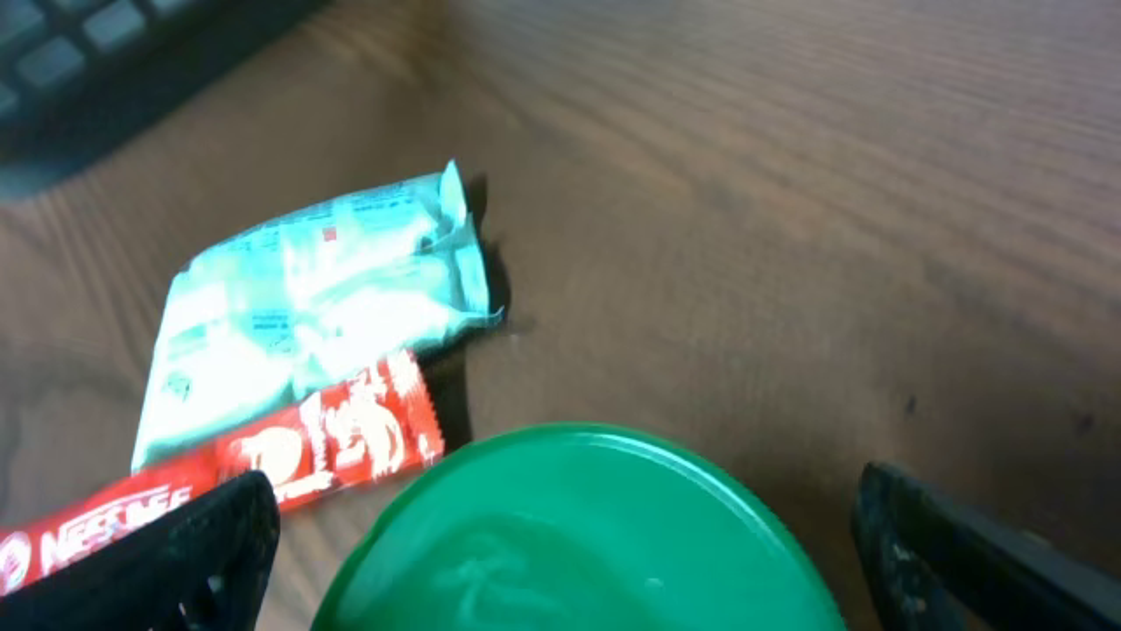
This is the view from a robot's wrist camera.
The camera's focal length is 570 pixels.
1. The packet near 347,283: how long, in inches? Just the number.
4.4
